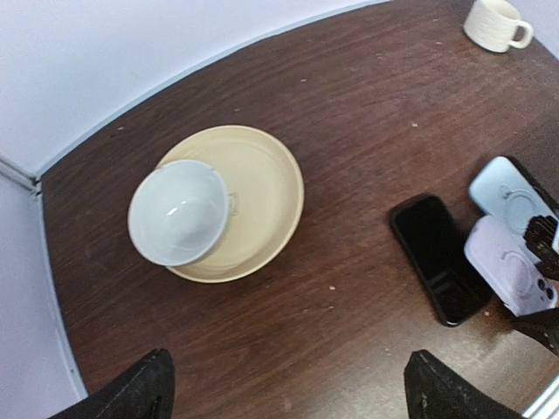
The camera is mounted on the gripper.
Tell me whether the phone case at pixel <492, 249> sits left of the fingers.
No
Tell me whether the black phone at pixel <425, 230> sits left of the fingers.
No
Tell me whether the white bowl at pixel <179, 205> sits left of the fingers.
Yes
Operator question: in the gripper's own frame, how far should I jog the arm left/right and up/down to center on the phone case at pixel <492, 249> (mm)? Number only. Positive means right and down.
227, 58
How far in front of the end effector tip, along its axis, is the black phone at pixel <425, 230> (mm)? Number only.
220
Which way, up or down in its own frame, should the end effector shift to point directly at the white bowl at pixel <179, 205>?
down
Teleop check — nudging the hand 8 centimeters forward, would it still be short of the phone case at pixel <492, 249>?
Yes
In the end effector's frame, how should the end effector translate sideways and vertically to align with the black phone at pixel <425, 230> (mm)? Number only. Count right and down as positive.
157, 56
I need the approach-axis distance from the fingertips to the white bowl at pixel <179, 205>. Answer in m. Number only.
0.252
